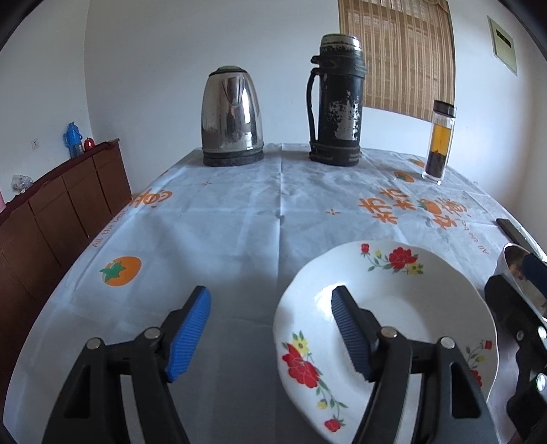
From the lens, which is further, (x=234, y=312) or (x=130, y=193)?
(x=130, y=193)

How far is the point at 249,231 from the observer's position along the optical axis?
0.271 meters

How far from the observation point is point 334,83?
398 millimetres

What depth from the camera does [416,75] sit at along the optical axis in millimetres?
1255

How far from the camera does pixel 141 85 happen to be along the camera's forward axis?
1433mm

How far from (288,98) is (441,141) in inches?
54.46

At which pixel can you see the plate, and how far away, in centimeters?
[411, 303], 15.4 centimeters

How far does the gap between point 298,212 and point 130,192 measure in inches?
94.87

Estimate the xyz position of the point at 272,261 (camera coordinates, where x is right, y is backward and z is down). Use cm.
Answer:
(-0.1, -22.6, 4.1)

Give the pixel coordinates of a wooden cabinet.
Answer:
[62,210]

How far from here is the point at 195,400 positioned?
10.3 cm

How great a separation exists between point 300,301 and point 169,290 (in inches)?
5.15

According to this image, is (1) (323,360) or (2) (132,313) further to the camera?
(2) (132,313)

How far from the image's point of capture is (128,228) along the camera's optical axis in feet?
0.913

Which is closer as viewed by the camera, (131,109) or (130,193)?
(131,109)

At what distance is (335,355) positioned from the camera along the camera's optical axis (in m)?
0.131

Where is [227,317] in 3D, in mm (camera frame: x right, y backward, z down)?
(-38, -166, 80)

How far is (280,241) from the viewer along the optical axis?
0.254 metres

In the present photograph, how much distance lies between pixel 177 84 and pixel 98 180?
3.708 ft
